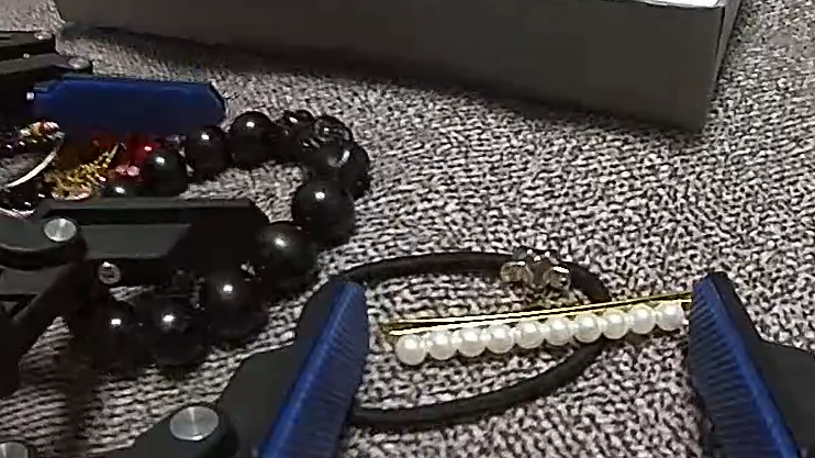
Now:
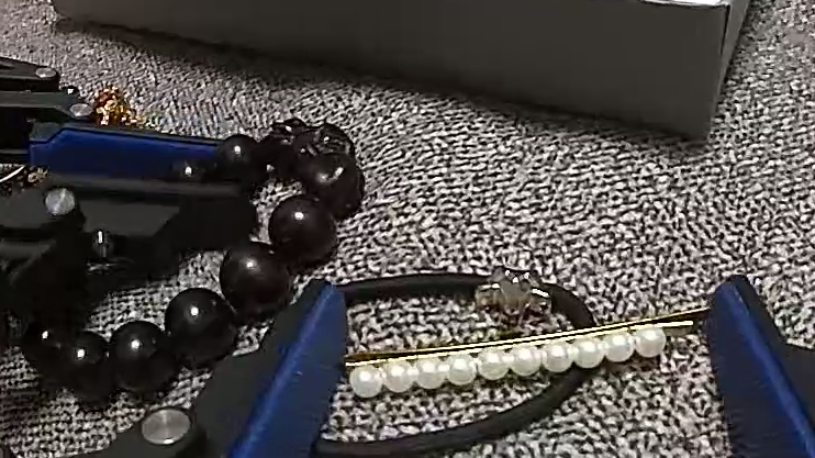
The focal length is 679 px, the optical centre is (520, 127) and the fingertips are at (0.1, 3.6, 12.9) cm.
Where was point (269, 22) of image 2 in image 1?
[278, 25]
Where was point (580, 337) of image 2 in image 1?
[605, 311]
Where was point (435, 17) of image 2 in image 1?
[442, 19]
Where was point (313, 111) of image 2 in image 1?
[329, 104]
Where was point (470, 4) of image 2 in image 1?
[476, 8]
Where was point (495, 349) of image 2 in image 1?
[529, 320]
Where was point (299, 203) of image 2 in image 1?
[318, 183]
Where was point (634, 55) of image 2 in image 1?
[634, 54]
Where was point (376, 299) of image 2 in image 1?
[408, 275]
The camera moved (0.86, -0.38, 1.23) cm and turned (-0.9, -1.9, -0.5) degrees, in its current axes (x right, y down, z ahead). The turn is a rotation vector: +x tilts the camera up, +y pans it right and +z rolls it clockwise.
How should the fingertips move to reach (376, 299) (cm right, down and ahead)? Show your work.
Match in image 1: (408, 275)
Lens distortion: small
Without the rotation = (408, 275) rotated by (0.9, 1.9, 0.5) degrees = (430, 262)
Shift in x = 430 - 376 = 54 px
Pixels from centre = 430 - 520 = -90 px
Depth = (focal length * move right - pixels from centre * move ahead) / shift = (679 * 0.86 - (-90) * 1.23) / 54 = (583.94 - (-110.7)) / 54 = 694.64 / 54 = 12.9 cm
Right of the camera = (x - centre x) * depth / focal length = (376 - 520) * 12.9 / 679 = -2.7 cm
Down from the camera = (y - centre y) * depth / focal length = (299 - 127) * 12.9 / 679 = 3.3 cm
Offset = (right, down, depth) - fingertips = (-2.7, 3.3, 12.9) - (0.1, 3.6, 12.9) = (-2.8, -0.3, 0.0) cm
Between the fingers? maybe
